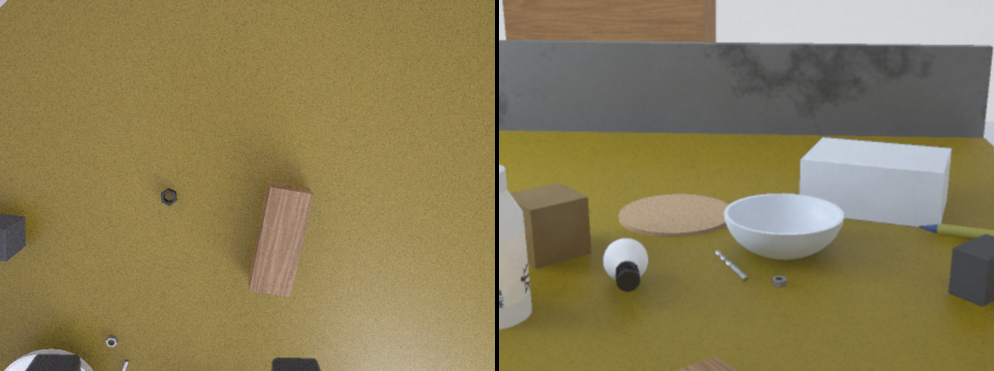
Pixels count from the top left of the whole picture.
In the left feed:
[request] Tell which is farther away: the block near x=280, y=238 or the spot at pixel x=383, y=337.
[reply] the spot at pixel x=383, y=337
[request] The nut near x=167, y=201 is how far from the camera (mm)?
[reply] 358 mm
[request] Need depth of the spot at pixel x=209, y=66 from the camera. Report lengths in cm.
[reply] 33.6 cm
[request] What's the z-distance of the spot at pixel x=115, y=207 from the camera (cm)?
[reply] 36.1 cm
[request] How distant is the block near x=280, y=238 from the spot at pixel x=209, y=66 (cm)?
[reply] 15.4 cm
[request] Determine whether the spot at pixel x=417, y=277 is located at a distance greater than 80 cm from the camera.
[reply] no
